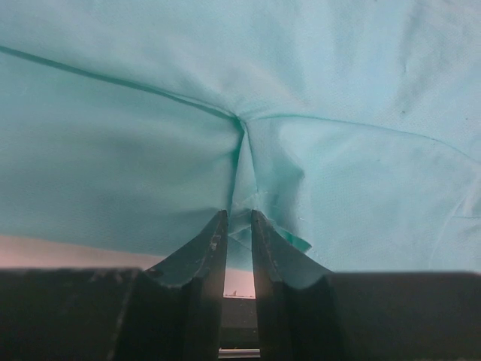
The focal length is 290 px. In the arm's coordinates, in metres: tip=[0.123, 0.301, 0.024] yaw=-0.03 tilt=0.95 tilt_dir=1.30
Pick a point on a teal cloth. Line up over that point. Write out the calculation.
Teal cloth: at (149, 150)
Where the gripper would land: (234, 217)
Gap right in the picture ~ -0.043 m
Gap up in the picture ~ 0.035 m
Picture right, in the arm's axes = (cos(yaw), sin(yaw)) = (cos(-0.03), sin(-0.03)) = (1.000, -0.030)
Picture up, in the arm's axes = (-sin(yaw), cos(yaw)) = (0.030, 1.000)
Move = gap right * picture right + gap up * picture up = -0.043 * (1.000, -0.030) + 0.035 * (0.030, 1.000) = (-0.042, 0.036) m
Goal = tip + move = (0.123, 0.301) + (-0.042, 0.036) = (0.081, 0.337) m
Distance to move = sqrt((-0.042)**2 + 0.036**2) = 0.055 m
Lined up before the move (within 0.02 m)? 0.055 >= 0.02, so no
